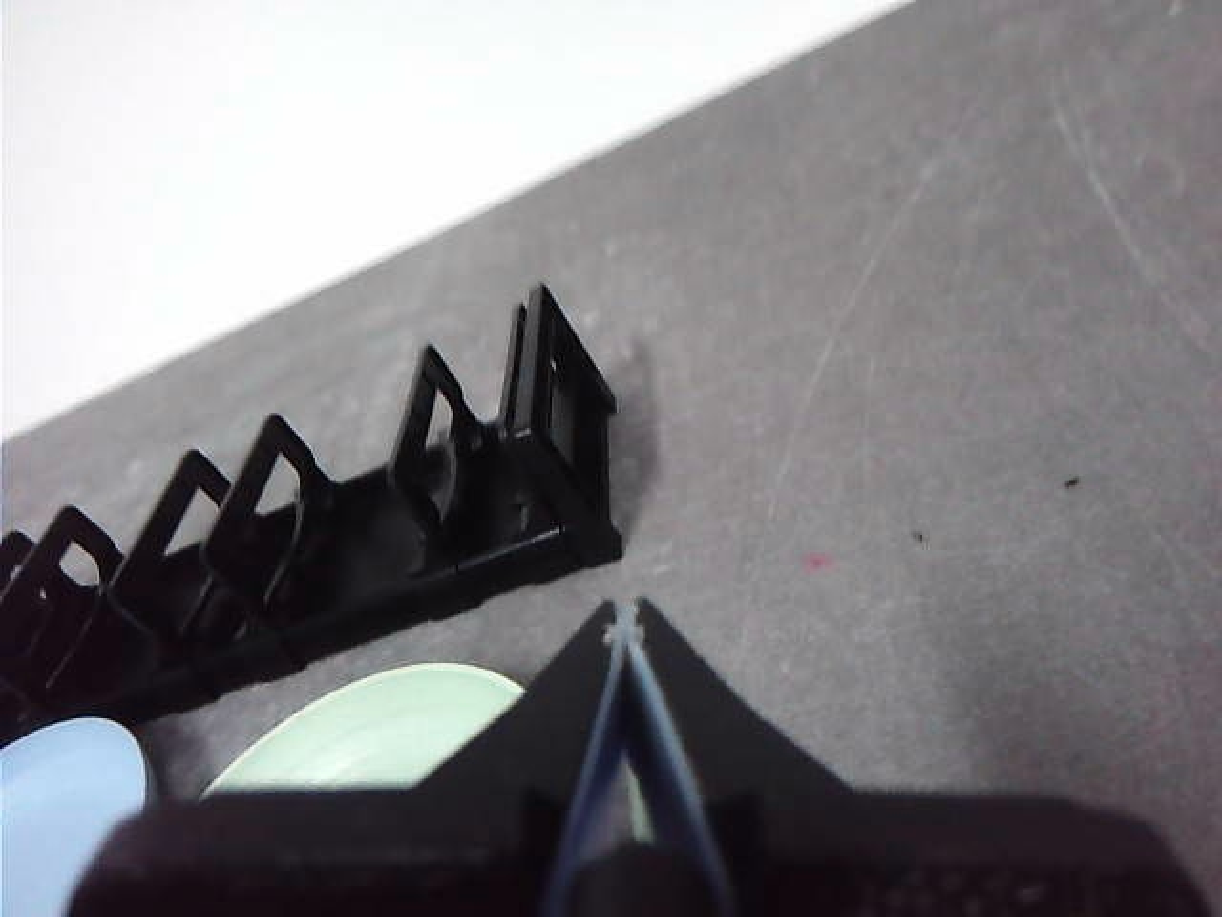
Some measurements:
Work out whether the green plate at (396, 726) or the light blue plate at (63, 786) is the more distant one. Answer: the light blue plate
